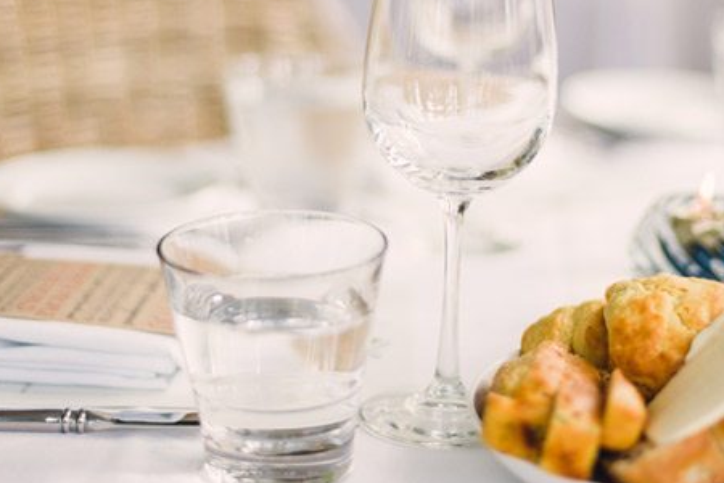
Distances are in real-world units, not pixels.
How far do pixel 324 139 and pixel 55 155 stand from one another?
27 cm

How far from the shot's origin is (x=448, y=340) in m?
0.73

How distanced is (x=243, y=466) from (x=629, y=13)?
2.11 meters

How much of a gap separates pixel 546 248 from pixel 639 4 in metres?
1.70

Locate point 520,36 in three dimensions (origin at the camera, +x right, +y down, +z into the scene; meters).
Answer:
(0.08, -0.10, 0.71)

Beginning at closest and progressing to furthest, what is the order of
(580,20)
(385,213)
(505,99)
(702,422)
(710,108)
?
(702,422) < (505,99) < (385,213) < (710,108) < (580,20)

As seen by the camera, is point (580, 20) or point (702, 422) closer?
point (702, 422)

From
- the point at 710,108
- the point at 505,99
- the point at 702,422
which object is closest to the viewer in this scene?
the point at 702,422

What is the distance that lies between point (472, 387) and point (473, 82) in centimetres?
18

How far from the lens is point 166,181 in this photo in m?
1.19

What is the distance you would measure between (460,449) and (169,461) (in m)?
0.14

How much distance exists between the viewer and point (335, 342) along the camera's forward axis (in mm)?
647

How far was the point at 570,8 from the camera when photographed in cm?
259

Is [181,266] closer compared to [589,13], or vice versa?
[181,266]

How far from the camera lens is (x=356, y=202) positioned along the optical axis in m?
1.14

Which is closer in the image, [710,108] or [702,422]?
[702,422]

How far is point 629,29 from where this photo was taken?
8.62 ft

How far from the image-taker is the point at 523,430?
620mm

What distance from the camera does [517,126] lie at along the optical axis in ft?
2.34

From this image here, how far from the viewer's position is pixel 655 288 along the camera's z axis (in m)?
0.69

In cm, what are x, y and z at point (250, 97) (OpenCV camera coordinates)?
(-9, -11, 110)

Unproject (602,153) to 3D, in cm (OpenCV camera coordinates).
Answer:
(23, -8, 133)

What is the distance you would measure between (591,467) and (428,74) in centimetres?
23
